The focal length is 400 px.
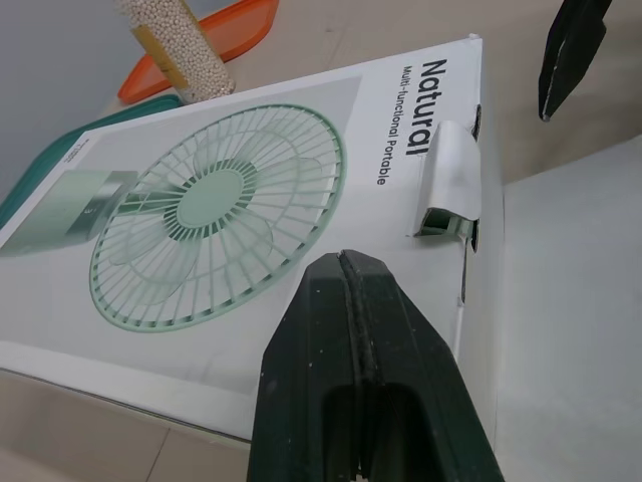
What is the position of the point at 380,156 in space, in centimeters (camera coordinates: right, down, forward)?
(1.9, -2.8, 13.4)

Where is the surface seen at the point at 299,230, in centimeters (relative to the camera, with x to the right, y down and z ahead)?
(-0.8, -0.3, 12.7)

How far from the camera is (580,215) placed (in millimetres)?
184

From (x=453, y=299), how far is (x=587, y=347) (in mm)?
93

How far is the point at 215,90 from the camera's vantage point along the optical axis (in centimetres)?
40.3

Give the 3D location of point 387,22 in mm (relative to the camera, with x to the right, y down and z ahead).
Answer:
(62, -208, 379)

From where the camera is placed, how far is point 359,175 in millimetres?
132

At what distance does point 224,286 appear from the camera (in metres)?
0.12

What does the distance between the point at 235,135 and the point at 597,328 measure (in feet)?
0.55

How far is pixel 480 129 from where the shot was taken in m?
0.13

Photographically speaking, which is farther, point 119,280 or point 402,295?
point 119,280

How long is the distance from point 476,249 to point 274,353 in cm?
7.4

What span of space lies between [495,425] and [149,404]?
11.7 cm

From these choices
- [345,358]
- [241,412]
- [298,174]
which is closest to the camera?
[345,358]

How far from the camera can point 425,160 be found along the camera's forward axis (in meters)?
0.12

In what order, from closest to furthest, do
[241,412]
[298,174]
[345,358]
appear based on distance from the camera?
[345,358] < [241,412] < [298,174]

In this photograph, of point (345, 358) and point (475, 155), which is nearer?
point (345, 358)

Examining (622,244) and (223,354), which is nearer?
(223,354)

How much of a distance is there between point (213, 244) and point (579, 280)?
149mm

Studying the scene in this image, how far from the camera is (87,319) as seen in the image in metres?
0.14

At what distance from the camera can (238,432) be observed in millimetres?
93

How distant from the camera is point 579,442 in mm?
134

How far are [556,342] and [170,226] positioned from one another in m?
0.16
